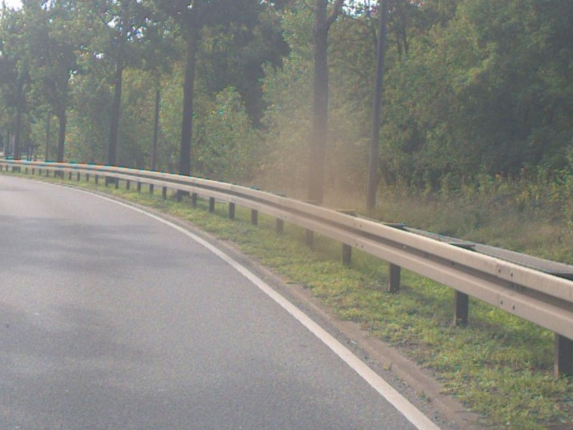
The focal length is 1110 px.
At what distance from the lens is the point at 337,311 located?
9.89 m

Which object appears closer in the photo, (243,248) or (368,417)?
(368,417)

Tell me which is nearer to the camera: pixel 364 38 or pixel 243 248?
pixel 243 248

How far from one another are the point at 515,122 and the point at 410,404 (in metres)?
29.1

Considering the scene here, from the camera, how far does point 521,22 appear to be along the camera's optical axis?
35.9m

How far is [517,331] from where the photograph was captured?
880 centimetres

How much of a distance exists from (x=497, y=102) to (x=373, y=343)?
27.2m

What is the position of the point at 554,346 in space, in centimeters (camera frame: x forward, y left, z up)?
(818, -191, -89)

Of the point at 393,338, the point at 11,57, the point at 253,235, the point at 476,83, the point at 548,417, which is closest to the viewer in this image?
the point at 548,417

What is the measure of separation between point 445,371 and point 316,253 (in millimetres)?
6729

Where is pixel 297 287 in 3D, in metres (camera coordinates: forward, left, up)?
(11.54, -0.11, -0.71)

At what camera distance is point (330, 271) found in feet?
41.1

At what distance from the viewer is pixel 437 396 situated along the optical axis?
6886 mm

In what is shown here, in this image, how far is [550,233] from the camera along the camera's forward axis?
17.4m

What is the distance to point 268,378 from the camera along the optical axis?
7.44m

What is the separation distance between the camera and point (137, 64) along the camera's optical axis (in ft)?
133

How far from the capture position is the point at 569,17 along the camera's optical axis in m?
34.7

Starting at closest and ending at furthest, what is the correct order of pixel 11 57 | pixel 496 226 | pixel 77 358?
pixel 77 358 → pixel 496 226 → pixel 11 57

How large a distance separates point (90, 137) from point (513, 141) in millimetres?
39295

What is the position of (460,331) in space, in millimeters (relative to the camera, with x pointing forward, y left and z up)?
(8710, -1325, -850)

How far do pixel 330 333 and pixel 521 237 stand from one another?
9.02m

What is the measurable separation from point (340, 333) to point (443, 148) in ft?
92.6

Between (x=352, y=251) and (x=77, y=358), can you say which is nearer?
(x=77, y=358)
